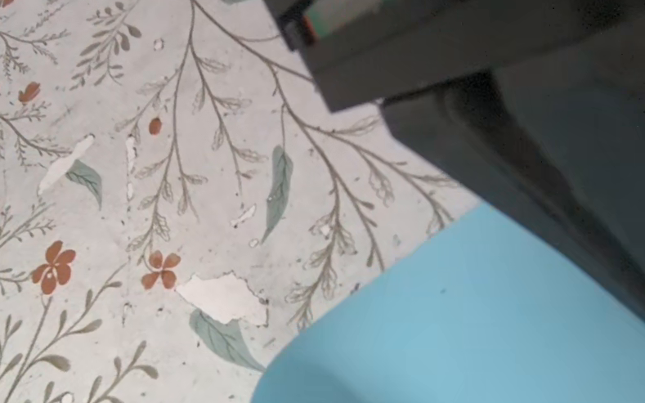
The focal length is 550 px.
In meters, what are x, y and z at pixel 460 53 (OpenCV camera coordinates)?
(0.019, -0.019, 0.086)

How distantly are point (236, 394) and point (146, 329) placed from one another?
3.9 cm

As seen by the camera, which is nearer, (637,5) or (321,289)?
(637,5)

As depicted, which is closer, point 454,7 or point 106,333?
point 454,7

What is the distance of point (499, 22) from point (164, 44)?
189 millimetres

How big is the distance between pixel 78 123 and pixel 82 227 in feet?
0.172

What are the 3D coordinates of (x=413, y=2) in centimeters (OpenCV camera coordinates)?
(1.2, -2.6, 8.7)

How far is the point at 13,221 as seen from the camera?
0.208m

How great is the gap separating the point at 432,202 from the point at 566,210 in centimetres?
6.3

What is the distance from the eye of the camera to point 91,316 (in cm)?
17.3

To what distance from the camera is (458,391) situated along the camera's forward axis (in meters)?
0.133

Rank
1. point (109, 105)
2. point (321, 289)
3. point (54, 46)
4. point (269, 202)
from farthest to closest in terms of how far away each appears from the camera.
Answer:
1. point (54, 46)
2. point (109, 105)
3. point (269, 202)
4. point (321, 289)

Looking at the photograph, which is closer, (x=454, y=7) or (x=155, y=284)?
(x=454, y=7)

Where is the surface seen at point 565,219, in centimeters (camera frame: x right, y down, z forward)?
(4.2, 0.4, 10.6)

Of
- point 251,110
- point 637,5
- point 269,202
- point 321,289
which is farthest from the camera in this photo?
point 251,110

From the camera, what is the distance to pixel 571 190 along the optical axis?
10.5 cm

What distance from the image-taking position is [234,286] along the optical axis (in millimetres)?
167

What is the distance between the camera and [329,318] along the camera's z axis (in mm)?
153

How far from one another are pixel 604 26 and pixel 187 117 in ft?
0.546

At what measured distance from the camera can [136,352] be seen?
16.2 centimetres

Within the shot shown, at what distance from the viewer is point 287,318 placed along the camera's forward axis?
157 millimetres

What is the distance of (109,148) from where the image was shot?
215 millimetres

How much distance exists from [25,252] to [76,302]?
3.7 centimetres
